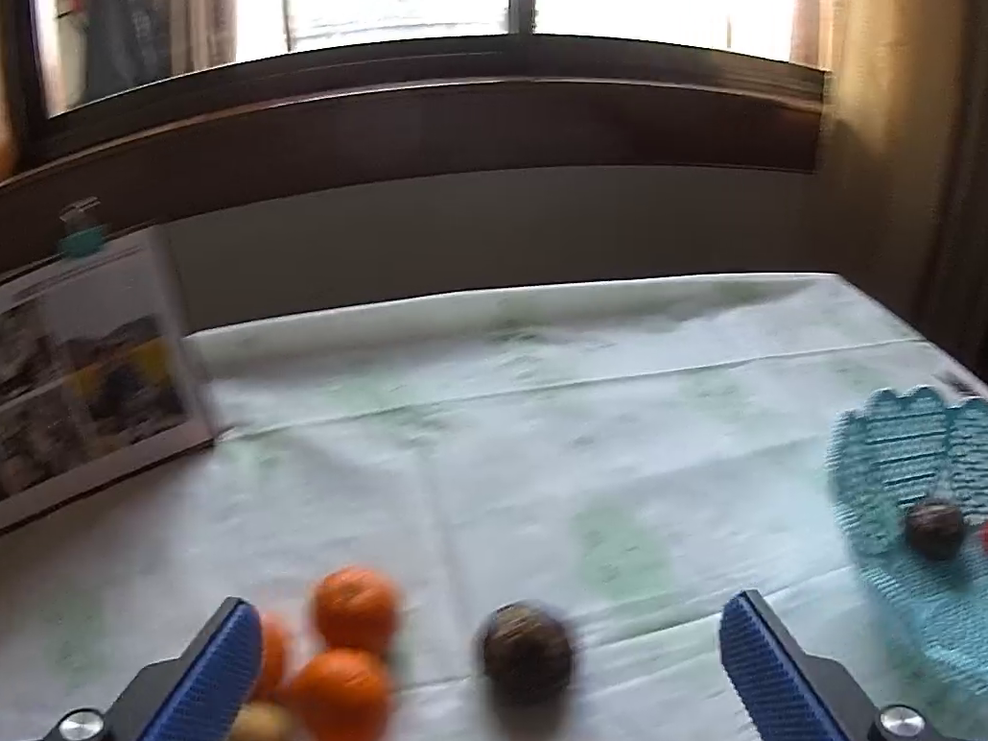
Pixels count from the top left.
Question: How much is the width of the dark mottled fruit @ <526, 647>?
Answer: 35 mm.

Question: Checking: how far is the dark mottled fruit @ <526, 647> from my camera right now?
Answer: 209 mm.

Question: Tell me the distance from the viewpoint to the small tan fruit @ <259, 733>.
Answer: 180 mm.

